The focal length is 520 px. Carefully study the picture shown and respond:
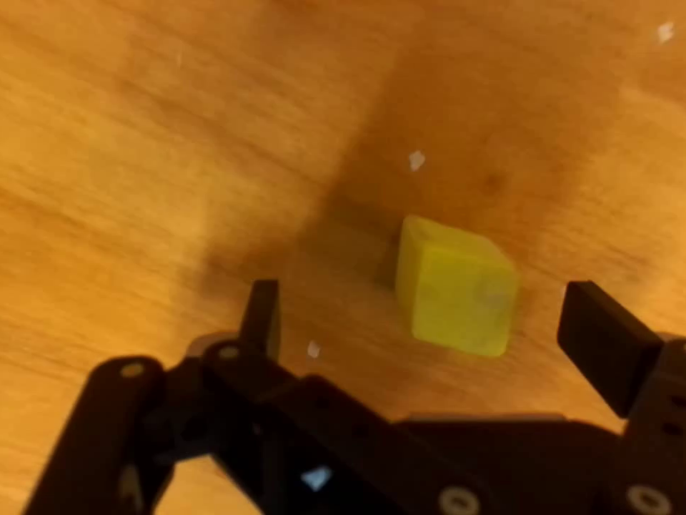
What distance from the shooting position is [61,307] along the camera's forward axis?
191 mm

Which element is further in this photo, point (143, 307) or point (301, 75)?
point (143, 307)

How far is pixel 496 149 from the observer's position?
0.572ft

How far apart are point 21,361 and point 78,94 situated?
103mm

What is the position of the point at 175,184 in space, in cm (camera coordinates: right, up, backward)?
(-5.7, 2.5, -17.7)

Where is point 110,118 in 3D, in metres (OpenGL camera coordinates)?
(-0.076, 0.046, -0.170)

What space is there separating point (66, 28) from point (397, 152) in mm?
111

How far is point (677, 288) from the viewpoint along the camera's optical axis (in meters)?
0.190

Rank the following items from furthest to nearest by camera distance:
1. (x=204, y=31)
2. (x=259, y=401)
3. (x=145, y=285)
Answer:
1. (x=145, y=285)
2. (x=204, y=31)
3. (x=259, y=401)

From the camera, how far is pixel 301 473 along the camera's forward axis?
101mm

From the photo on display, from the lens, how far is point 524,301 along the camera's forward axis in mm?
191

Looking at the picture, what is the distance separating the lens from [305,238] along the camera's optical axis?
0.601 feet

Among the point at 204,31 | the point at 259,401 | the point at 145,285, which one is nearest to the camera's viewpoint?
the point at 259,401

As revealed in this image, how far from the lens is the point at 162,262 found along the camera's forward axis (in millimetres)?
186

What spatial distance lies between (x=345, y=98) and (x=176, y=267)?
0.083m

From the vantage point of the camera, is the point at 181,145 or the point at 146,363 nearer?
the point at 146,363

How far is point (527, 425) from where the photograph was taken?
0.095 m

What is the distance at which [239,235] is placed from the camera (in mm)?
183

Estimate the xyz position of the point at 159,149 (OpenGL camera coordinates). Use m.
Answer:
(-0.061, 0.036, -0.174)

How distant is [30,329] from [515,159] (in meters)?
0.184

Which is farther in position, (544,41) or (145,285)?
(145,285)

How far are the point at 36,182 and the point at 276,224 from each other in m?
0.083

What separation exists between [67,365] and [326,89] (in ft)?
0.462
